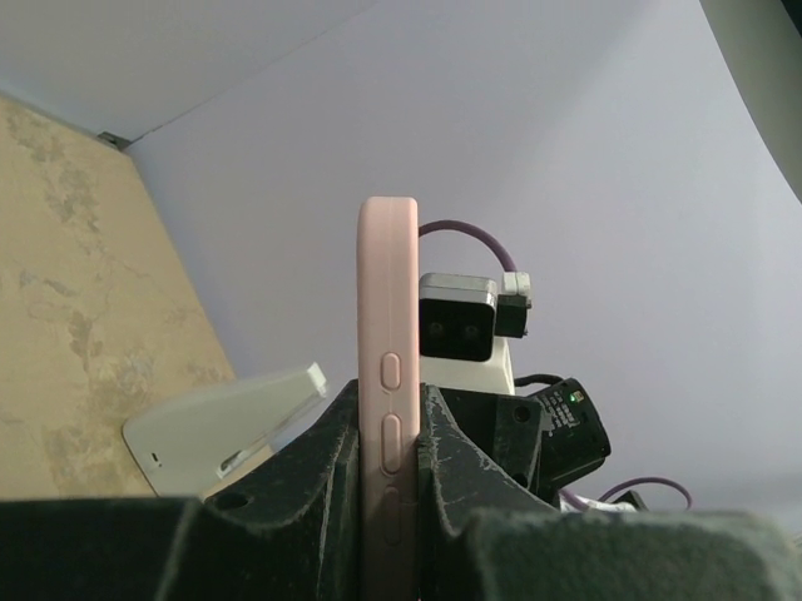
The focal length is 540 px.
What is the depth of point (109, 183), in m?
0.763
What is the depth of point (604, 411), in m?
0.813
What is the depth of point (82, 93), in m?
0.731
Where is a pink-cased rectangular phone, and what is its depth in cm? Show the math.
Position in the image: (387, 288)
Edges: (358, 399), (418, 398)
Span in the image = sqrt((418 - 358)**2 + (399 - 398)**2) = 60 px
Actual span ~ 1.2 cm
Distance = focal length * actual span / span in the image = 540 * 1.2 / 60 = 10.8 cm
